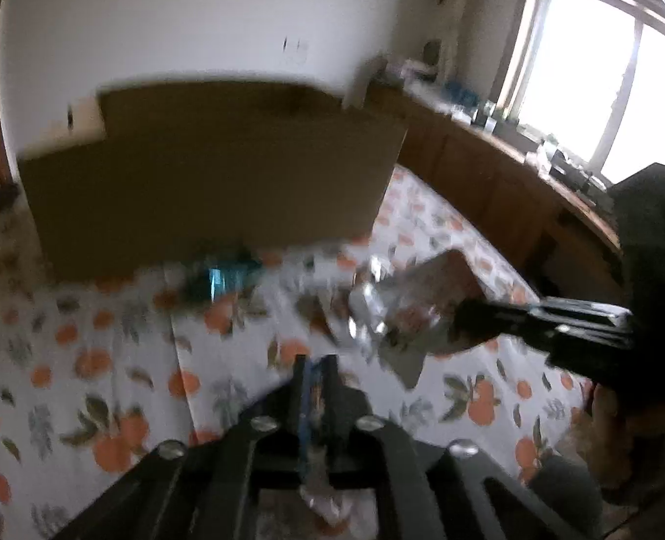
Quick check: how far is pixel (525,78) from pixel (283,298), in cm? A rough figure will do. Number only.
214
Check whether the distance from the camera to pixel (283,298) exceeds 40 centimetres. True or false?
false
From the camera's point of view, is pixel (260,393) or pixel (528,342) farther away?
pixel (260,393)
Which has the larger depth value, pixel (417,423) or pixel (525,78)?
pixel (525,78)
How far do you reckon pixel (297,196) is from pixel (131,217), in cm? A rough figure will do. Number only.
13
Give the depth of pixel (131,217) relative to the camera. Answer in cm. A rough figure will do. Number only.
18
Taking depth into account, what's the distance between pixel (417,423) and pixel (260,393), in cm? A rough figure will do. Number only.
11
